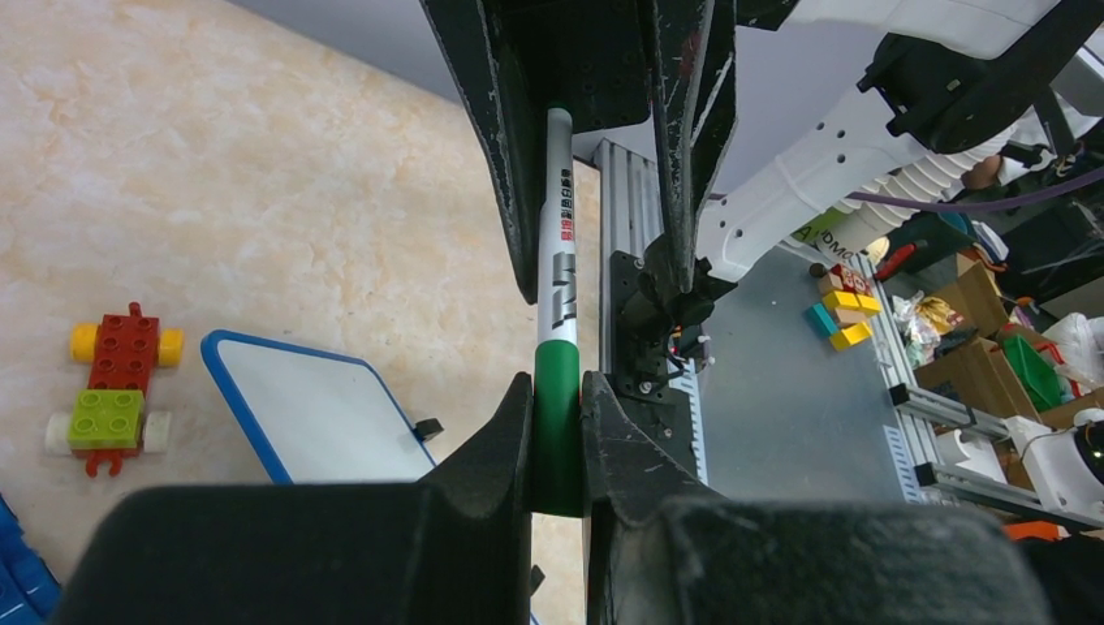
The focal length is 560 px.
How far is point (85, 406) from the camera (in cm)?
33.5
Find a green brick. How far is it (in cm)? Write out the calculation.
Location: (104, 429)
Opposite edges: (105, 448), (107, 391)
Span in the image = √((107 - 105)² + (448 - 391)²) = 57 px
Real span ≈ 3.5 cm
Depth = focal length · real span / span in the image = 560 · 3.5 / 57 = 34.4 cm
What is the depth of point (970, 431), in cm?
89.4
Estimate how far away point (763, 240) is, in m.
0.504
